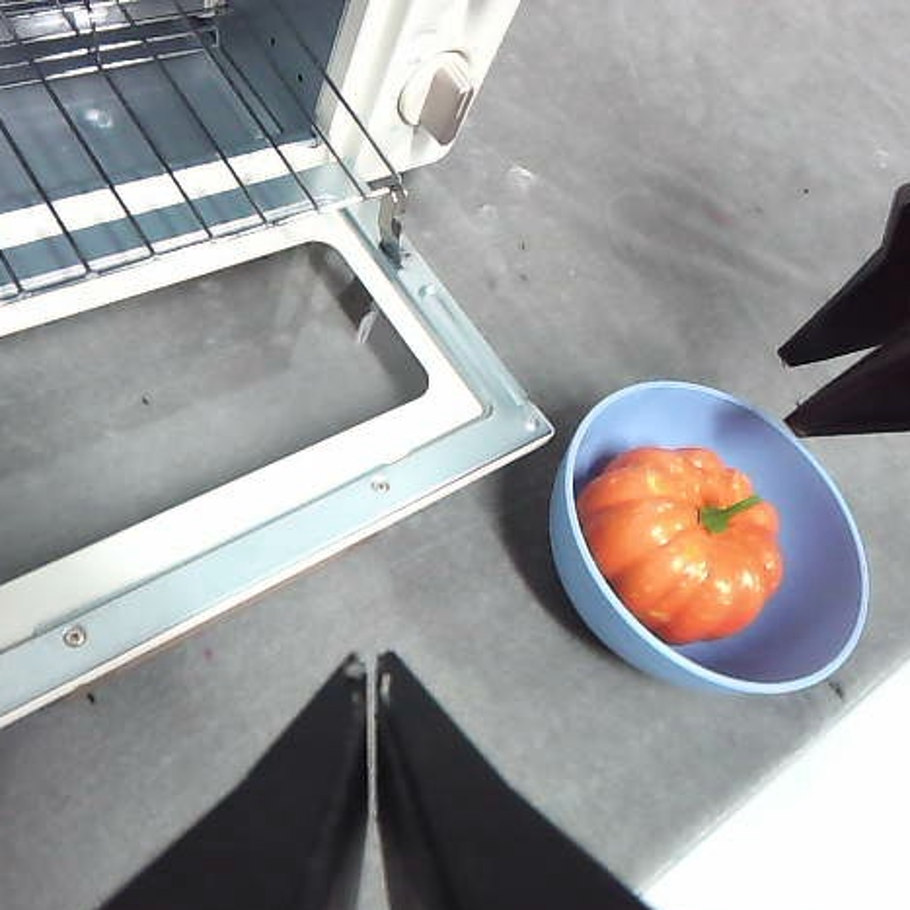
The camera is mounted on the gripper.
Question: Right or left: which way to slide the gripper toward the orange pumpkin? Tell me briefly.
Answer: From what I can see, right.

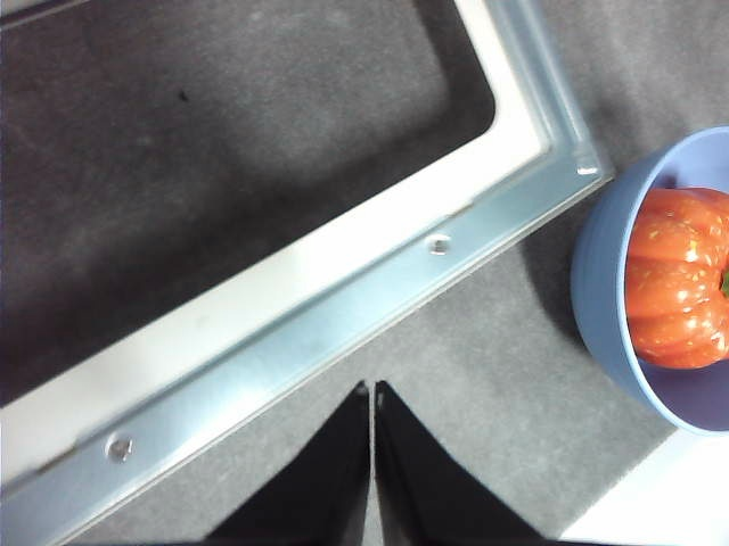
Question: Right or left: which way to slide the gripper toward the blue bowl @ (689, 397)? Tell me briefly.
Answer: From what I can see, right.

